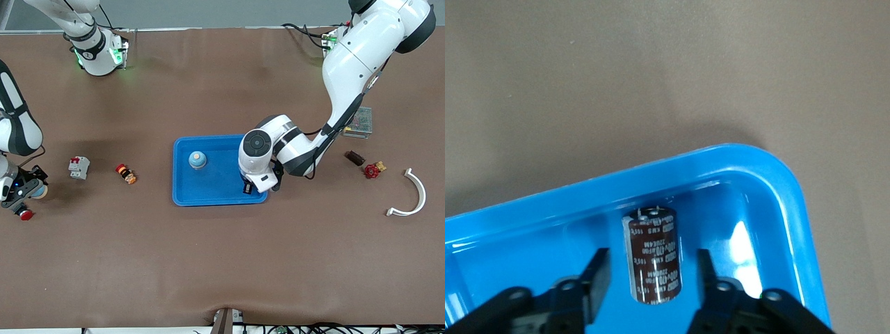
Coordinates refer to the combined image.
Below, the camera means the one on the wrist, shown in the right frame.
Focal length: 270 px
### Estimate how far from the lens the dark brown capacitor located at x=651, y=260 is. (in metres)
0.137

### From the camera, how far is pixel x=863, y=186 in metres?
0.157

### What is the distance between the camera and the blue tray located at x=779, y=195 in metres?
0.126

### How far is pixel x=483, y=86 from me, looking through this camera in metres?
0.161

